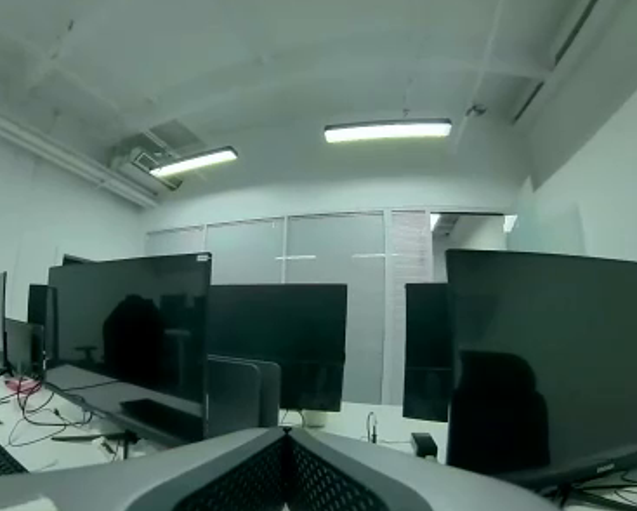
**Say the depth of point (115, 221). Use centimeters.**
323.8 cm.

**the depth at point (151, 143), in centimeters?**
It's 321.7 cm away.

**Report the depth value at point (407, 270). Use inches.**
I'd say 107.9 in.

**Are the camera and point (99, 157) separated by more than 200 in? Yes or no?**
no

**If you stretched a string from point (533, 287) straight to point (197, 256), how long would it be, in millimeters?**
roughly 548 mm

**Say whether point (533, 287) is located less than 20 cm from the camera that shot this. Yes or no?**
no

